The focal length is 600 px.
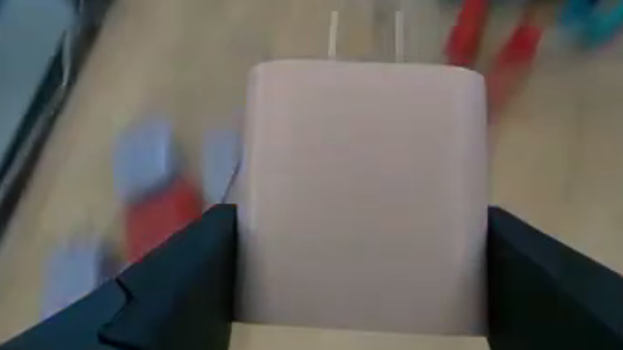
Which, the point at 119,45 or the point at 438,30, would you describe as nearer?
the point at 438,30

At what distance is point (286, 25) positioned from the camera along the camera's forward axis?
0.519 m

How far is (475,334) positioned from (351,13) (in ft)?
1.446

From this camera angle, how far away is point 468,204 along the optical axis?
9.9cm

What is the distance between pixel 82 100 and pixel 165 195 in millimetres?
155

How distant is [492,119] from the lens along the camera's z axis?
43.9cm

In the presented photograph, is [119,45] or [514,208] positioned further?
[119,45]

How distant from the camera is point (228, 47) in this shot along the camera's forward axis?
526mm

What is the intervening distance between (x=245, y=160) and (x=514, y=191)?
345mm

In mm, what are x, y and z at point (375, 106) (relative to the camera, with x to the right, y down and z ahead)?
(11, -12, 102)

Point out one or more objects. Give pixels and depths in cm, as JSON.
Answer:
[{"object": "pale pink block", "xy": [358, 189], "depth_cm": 10.0}]

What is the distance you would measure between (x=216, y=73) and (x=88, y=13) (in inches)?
6.04

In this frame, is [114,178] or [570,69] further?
[114,178]

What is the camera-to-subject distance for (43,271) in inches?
19.01

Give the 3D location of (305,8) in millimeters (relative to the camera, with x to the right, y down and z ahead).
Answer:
(-6, -148, 522)

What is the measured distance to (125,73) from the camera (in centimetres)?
54.3

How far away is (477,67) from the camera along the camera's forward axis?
457 millimetres

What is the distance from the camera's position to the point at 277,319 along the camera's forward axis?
97 millimetres
